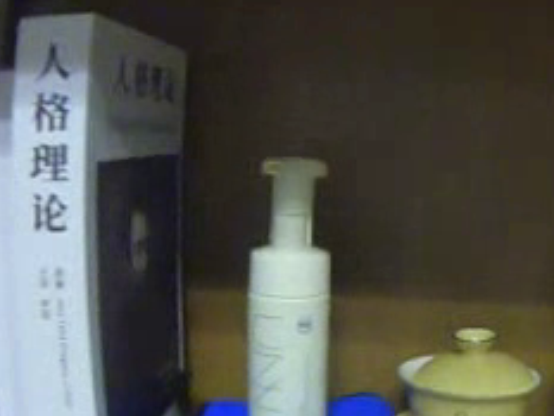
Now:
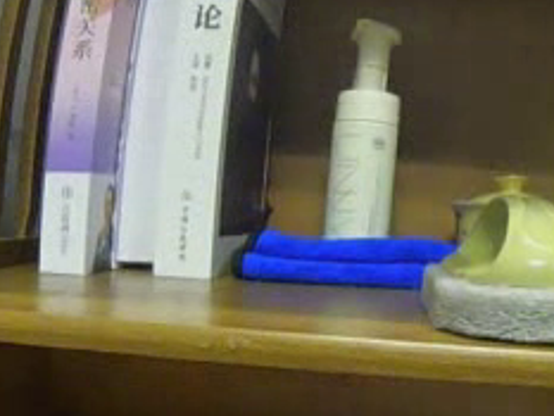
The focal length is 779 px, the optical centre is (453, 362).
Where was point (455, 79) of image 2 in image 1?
[407, 183]
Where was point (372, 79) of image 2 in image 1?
[292, 233]
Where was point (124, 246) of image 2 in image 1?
out of view
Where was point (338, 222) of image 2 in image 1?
out of view
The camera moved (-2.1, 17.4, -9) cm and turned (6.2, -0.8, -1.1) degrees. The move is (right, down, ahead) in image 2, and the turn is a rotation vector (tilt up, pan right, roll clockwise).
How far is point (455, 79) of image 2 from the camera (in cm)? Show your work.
Same point in image 1: (407, 183)
Lens distortion: too large to triangulate
Depth ~ 55.4 cm
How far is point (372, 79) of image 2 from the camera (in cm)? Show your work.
Same point in image 1: (292, 233)
Lens distortion: too large to triangulate
Depth ~ 47.1 cm
